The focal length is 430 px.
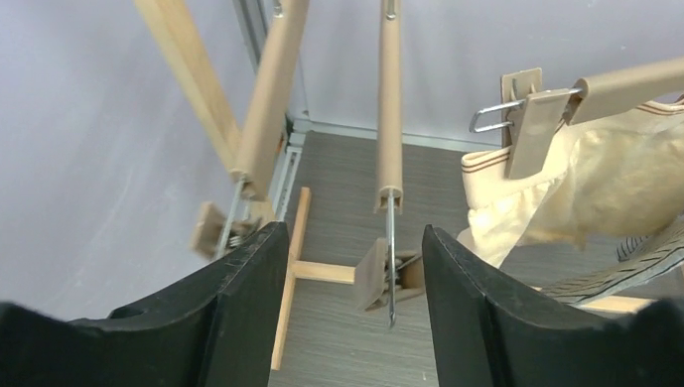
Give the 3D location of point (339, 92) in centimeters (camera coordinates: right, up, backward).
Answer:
(-0.4, 16.7, -70.8)

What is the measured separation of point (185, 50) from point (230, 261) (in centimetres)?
17.7

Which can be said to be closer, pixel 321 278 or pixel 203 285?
pixel 203 285

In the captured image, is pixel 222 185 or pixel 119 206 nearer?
pixel 119 206

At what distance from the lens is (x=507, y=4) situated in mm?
508

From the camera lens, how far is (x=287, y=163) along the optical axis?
0.758 metres

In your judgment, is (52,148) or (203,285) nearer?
(203,285)

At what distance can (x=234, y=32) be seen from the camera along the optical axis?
1.841 ft

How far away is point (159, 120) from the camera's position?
16.65 inches

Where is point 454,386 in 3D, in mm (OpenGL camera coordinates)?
(25, -43, -95)

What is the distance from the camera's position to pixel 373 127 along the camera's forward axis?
2.519ft

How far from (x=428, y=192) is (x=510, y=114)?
49.5 centimetres

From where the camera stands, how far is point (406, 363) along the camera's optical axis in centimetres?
58.9

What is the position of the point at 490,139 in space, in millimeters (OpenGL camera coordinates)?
(258, 94, -730)

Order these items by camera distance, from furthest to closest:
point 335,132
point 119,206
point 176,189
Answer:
point 335,132 > point 176,189 > point 119,206

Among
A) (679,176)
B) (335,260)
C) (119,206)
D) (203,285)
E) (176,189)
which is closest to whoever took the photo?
(203,285)

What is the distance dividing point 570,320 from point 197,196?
1.679ft

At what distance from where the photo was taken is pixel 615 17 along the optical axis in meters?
0.494

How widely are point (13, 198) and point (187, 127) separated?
0.724 feet

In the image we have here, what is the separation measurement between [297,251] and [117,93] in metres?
0.357

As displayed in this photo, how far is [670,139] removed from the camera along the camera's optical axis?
0.830 ft

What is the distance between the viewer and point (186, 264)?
1.733ft

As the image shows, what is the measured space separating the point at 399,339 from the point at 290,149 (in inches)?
14.77
